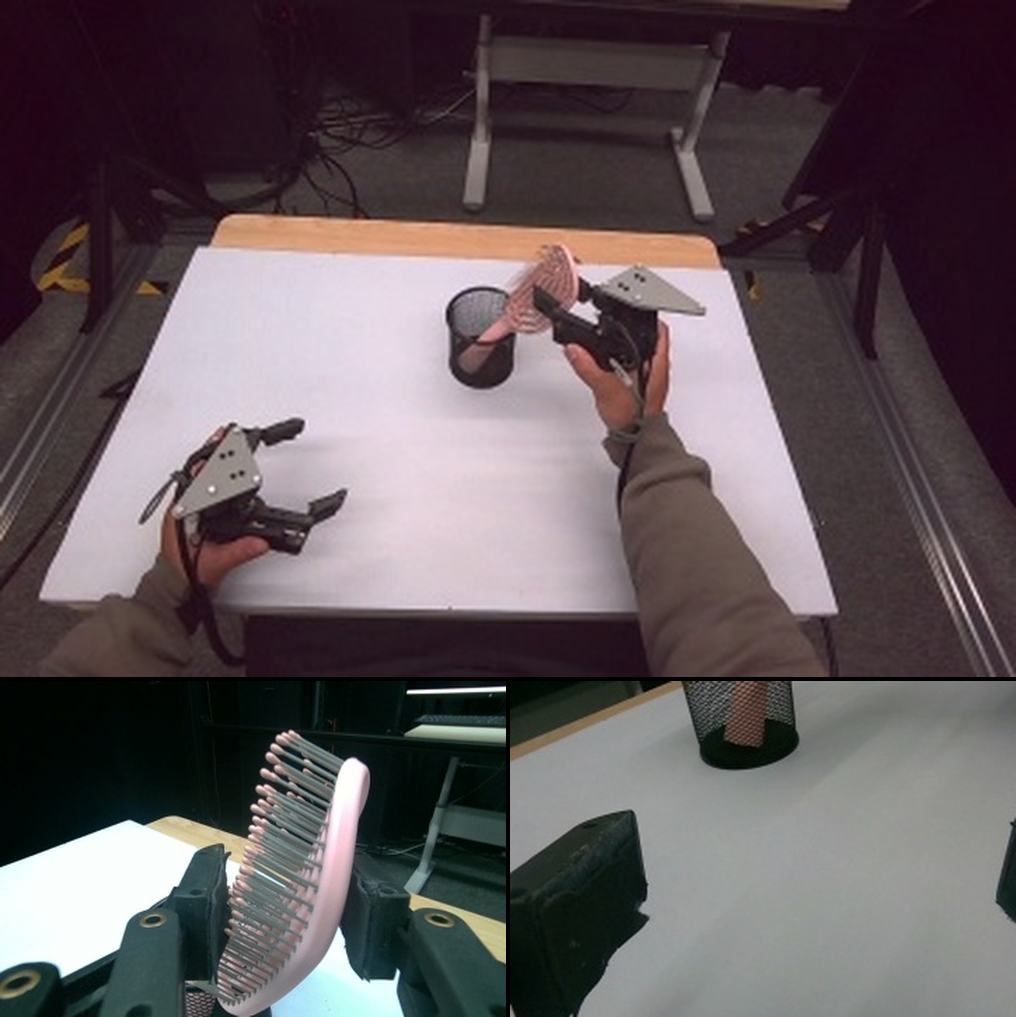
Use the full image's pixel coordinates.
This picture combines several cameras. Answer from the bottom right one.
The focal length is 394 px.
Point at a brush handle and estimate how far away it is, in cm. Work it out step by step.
Location: (749, 687)
Opposite edges: (735, 684), (767, 689)
Size in pixels = √((767 - 735)² + (689 - 684)²) = 32 px
True size ≈ 2.2 cm
Depth = focal length · true size / size in pixels = 394 · 2.2 / 32 = 27.1 cm
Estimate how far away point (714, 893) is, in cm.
20.3
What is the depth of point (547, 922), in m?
0.063
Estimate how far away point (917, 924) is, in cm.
17.5
